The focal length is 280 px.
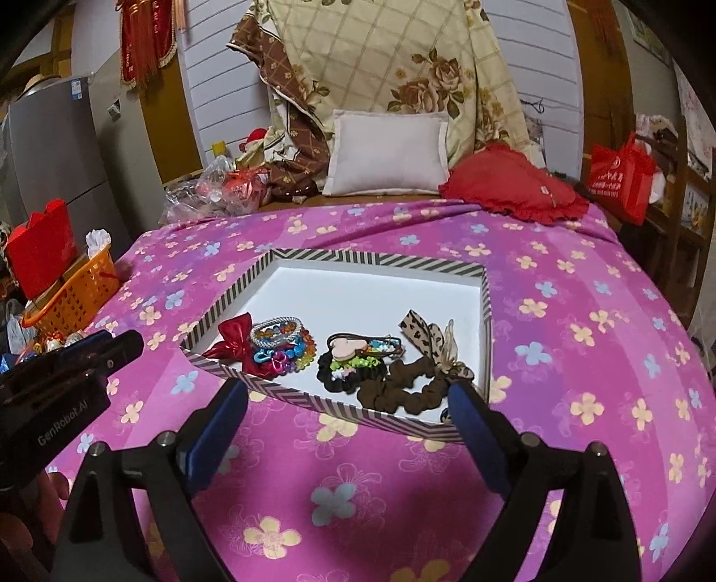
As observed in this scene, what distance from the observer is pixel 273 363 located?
0.890ft

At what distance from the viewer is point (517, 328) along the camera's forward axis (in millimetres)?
277

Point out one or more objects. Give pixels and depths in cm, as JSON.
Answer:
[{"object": "tray", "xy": [232, 370], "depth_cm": 24.6}, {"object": "brown scrunchie", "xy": [402, 385], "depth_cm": 23.6}]

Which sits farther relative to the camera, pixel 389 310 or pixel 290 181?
pixel 290 181

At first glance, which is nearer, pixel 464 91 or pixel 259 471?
pixel 259 471

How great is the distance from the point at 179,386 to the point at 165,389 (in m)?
0.02

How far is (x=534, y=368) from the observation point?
0.23 meters

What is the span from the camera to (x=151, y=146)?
3.347ft

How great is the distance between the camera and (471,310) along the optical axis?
0.31 m

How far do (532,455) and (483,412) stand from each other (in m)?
0.03

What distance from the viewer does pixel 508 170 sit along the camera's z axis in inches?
21.77

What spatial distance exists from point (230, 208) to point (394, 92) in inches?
27.99

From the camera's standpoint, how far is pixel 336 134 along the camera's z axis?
2.810ft

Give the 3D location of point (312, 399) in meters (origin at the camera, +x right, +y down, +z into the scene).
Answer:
(-0.027, 0.077, 0.216)

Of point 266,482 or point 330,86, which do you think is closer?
point 266,482

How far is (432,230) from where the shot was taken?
1.602 feet

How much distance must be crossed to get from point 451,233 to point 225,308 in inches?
16.07

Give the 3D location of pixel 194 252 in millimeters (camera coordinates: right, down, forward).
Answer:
(-362, -130, 580)
